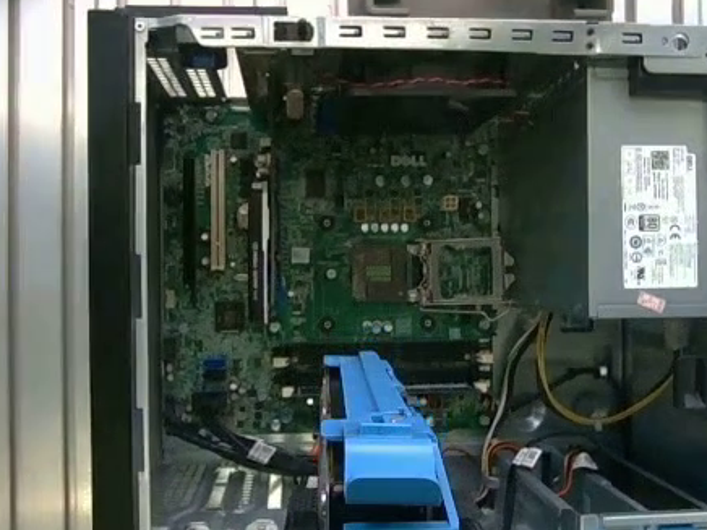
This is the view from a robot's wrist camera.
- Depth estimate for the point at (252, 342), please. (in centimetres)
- 46.9 centimetres
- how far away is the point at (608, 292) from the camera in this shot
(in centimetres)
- 34.9 centimetres
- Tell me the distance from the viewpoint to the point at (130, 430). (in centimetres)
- 30.9 centimetres
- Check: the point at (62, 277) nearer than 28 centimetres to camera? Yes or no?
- No
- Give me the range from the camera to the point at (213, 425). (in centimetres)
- 41.0 centimetres
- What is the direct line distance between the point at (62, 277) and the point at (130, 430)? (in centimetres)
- 21.0 centimetres
